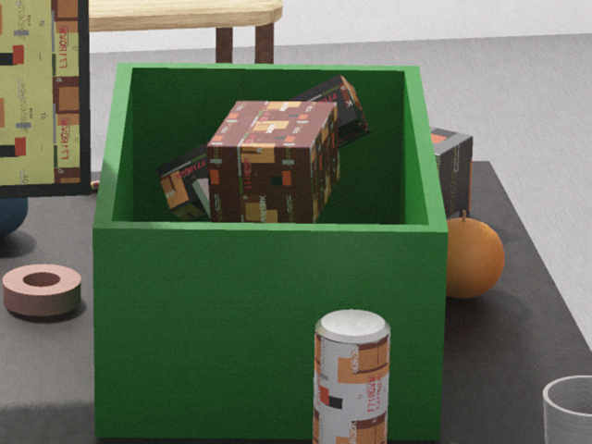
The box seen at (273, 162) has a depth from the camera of 6.9 feet.
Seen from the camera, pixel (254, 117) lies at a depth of 7.1 feet.
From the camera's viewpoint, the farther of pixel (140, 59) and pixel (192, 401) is pixel (140, 59).
